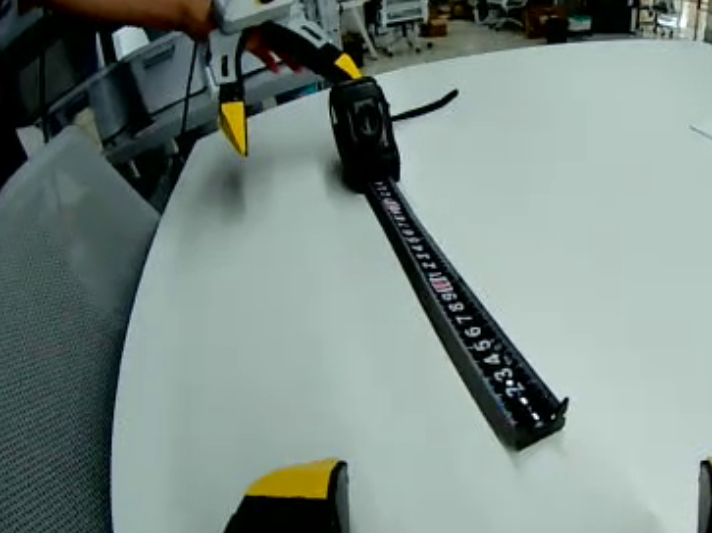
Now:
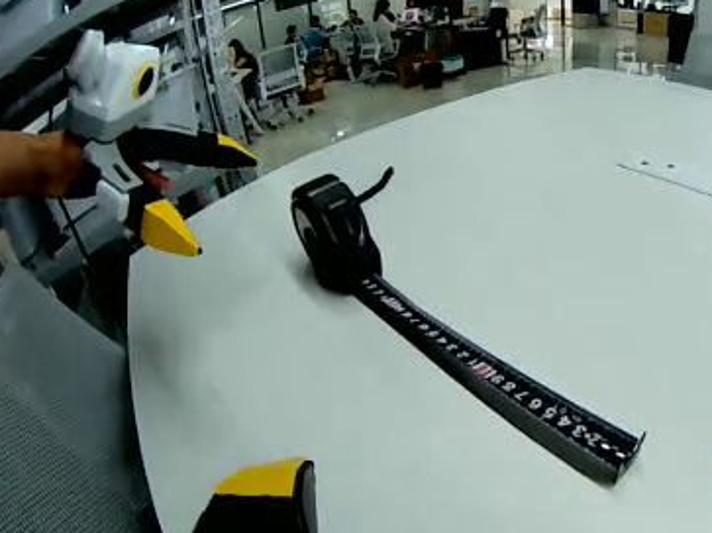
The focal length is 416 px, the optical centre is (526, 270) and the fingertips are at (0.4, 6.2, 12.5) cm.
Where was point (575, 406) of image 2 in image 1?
[512, 347]
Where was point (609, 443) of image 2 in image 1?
[528, 399]
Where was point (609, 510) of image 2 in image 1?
[508, 477]
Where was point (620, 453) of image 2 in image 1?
[535, 414]
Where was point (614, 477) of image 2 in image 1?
[520, 440]
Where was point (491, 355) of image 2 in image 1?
[455, 271]
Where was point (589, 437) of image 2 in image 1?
[510, 385]
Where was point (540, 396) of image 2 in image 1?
[482, 325]
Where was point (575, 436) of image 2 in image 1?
[495, 378]
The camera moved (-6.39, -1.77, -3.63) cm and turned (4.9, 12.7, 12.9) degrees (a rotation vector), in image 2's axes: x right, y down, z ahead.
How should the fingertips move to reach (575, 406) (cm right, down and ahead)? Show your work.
In image 1: (512, 347)
Lens distortion: small
Without the rotation = (512, 347) rotated by (-4.9, -12.7, -12.9) degrees = (440, 399)
Disparity in x = 440 − 575 = -135 px
Pixels from centre = 440 − 526 = -86 px
Depth = (focal length × move right − pixels from centre × move ahead) / disparity = (416 × (-6.39) − (-86) × (-3.63)) / (-135) = (-2658.24 − 312.18) / (-135) = -2970.42 / (-135) = 22.0 cm
Right of the camera ≈ 2.7 cm
Down from the camera ≈ 7.6 cm
Offset = (right, down, depth) − fingertips = (2.7, 7.6, 22.0) − (0.4, 6.2, 12.5) = (2.3, 1.4, 9.5) cm
Between the fingers? no
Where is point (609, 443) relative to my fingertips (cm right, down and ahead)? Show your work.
In image 1: (528, 399)
Lens distortion: noticeable, but triangulation still works here
Without the rotation = (528, 399) rotated by (-4.9, -12.7, -12.9) degrees = (468, 448)
Disparity in x = 468 − 609 = -141 px
Pixels from centre = 468 − 526 = -58 px
Depth = (focal length × move right − pixels from centre × move ahead) / disparity = (416 × (-6.39) − (-58) × (-3.63)) / (-141) = (-2658.24 − 210.54) / (-141) = -2868.78 / (-141) = 20.3 cm
Right of the camera ≈ 4.4 cm
Down from the camera ≈ 9.2 cm
Offset = (right, down, depth) − fingertips = (4.4, 9.2, 20.3) − (0.4, 6.2, 12.5) = (4.0, 3.0, 7.8) cm
Between the fingers? no
